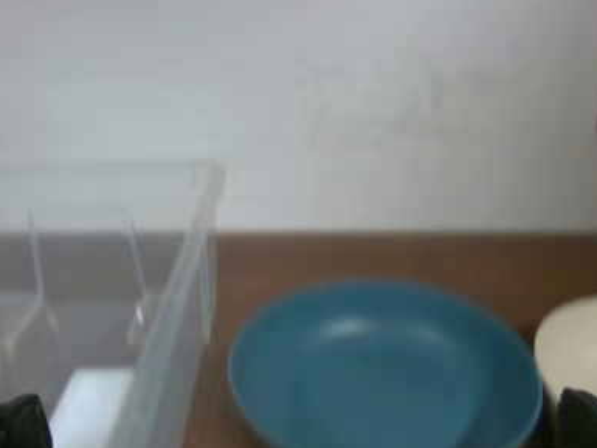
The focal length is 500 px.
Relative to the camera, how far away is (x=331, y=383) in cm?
37.6

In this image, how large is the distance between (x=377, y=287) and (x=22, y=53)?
0.47 m

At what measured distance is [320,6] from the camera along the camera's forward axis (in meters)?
0.53

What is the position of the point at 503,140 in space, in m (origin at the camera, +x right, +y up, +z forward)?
(0.234, 0.095, 0.581)

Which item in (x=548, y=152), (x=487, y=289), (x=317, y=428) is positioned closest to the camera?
(x=317, y=428)

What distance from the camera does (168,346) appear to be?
22.8 centimetres

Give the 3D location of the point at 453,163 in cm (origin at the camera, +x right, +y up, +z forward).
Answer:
(18.2, 7.1, 59.5)

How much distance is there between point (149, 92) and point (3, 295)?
0.27 meters

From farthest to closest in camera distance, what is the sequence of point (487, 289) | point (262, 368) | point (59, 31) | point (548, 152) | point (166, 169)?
point (548, 152) > point (59, 31) > point (487, 289) > point (166, 169) > point (262, 368)

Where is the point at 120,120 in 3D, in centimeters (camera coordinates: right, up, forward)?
(-20.9, 12.1, 58.7)

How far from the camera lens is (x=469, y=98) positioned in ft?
1.84

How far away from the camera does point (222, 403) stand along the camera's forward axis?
1.190 ft

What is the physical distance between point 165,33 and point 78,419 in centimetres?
39.8

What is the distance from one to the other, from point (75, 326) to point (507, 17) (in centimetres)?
52.5

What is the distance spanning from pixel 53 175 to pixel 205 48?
8.49 inches

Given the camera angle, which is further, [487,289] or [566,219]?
[566,219]

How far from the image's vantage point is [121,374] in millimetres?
388

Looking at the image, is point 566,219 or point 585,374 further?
point 566,219

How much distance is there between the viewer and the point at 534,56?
1.776 ft

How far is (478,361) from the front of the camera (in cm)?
36.9

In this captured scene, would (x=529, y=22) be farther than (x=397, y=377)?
Yes

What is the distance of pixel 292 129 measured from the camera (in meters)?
0.58

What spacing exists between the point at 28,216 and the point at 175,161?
190 millimetres
